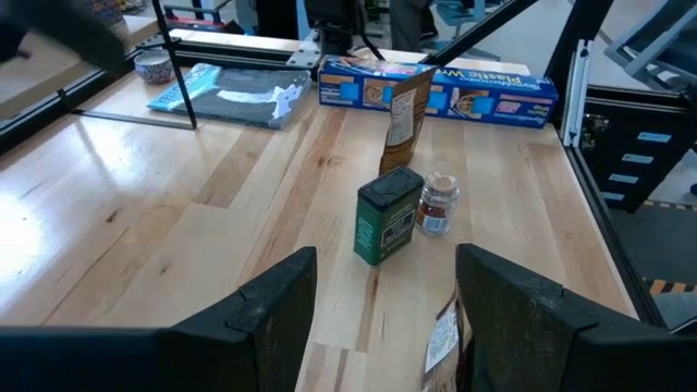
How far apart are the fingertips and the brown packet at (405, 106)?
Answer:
30.6 centimetres
